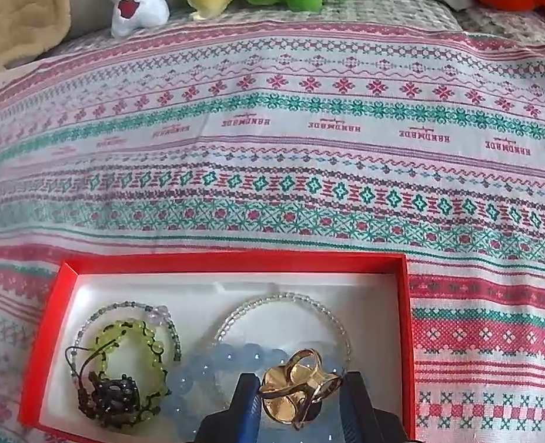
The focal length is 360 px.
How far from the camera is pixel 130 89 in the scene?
357 millimetres

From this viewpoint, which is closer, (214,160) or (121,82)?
(214,160)

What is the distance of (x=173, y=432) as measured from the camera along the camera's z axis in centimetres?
13.1

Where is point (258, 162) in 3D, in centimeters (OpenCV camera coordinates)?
(-1.0, -4.3, 26.3)

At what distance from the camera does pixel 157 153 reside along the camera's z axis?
0.292 m

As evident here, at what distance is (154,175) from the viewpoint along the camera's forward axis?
0.866ft

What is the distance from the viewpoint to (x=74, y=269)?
183 mm

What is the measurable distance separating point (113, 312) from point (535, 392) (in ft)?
0.743

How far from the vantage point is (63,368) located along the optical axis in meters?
0.154

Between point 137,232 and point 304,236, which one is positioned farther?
point 137,232

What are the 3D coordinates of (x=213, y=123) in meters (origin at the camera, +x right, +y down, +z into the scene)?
(-0.050, -0.084, 0.298)

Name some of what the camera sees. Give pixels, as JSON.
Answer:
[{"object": "clear bead bracelet", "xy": [283, 310]}]

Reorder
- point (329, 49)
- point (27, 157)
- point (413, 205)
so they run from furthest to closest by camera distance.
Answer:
point (27, 157), point (329, 49), point (413, 205)

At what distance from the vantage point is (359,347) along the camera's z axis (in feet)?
0.463

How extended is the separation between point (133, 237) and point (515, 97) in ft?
1.118

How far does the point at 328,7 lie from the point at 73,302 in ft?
1.667

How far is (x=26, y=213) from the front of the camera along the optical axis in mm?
270

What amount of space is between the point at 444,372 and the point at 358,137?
18.1cm
